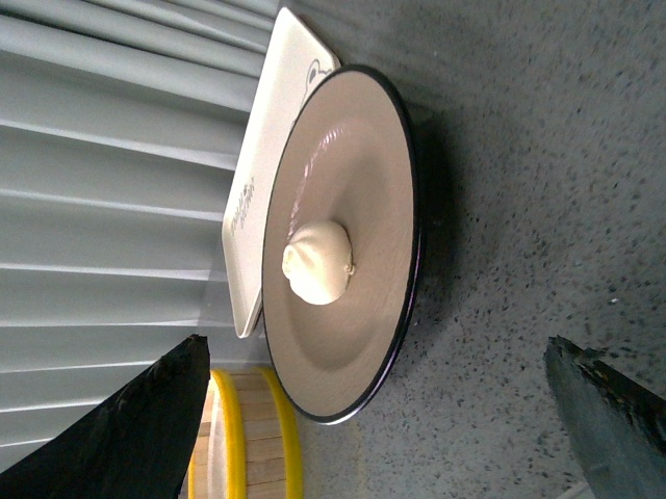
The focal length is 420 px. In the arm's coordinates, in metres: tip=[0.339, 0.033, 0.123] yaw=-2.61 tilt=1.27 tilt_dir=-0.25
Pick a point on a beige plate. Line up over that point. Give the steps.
Beige plate: at (346, 172)
Spot straight below the gripper: (623, 349)
Offset right in the picture ≈ -0.156 m
Offset up in the picture ≈ 0.120 m
Picture right, in the arm's axes = (cos(yaw), sin(yaw)) = (cos(-2.61), sin(-2.61)) = (-0.862, -0.507)
Picture up, in the arm's axes = (-sin(yaw), cos(yaw)) = (0.507, -0.862)
Move = offset right * picture right + offset up * picture up = -0.156 * (-0.862, -0.507) + 0.120 * (0.507, -0.862) = (0.195, -0.024) m
Target = tip + move = (0.339, 0.033) + (0.195, -0.024) = (0.534, 0.009) m
Length of the move = sqrt(0.195^2 + (-0.024)^2) = 0.196 m
Already lined up (within 0.02 m)? 0.196 >= 0.02, so no
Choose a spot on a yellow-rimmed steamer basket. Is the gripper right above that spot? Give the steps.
Yellow-rimmed steamer basket: at (246, 456)
Spot straight below the gripper: (623, 349)
Offset right in the picture ≈ -0.293 m
Offset up in the picture ≈ -0.097 m
Picture right, in the arm's axes = (cos(yaw), sin(yaw)) = (cos(-2.61), sin(-2.61)) = (-0.862, -0.507)
Picture up, in the arm's axes = (-sin(yaw), cos(yaw)) = (0.507, -0.862)
Move = offset right * picture right + offset up * picture up = -0.293 * (-0.862, -0.507) + (-0.097) * (0.507, -0.862) = (0.203, 0.232) m
Target = tip + move = (0.339, 0.033) + (0.203, 0.232) = (0.542, 0.265) m
Length of the move = sqrt(0.203^2 + 0.232^2) = 0.308 m
Lined up (within 0.02 m)? 0.308 >= 0.02, so no
